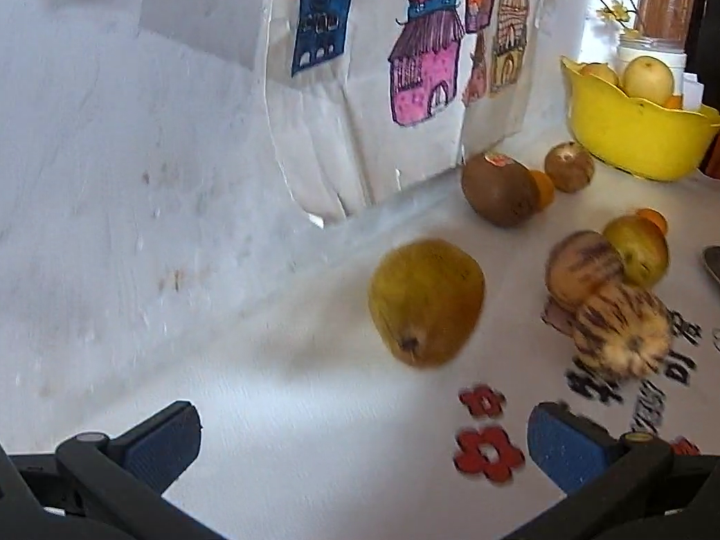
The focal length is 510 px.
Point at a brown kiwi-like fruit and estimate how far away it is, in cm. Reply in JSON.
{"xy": [499, 187], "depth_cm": 35.4}
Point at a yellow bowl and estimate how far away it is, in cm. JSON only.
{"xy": [642, 138], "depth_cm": 46.8}
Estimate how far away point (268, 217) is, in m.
0.248
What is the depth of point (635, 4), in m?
0.541
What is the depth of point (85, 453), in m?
0.083
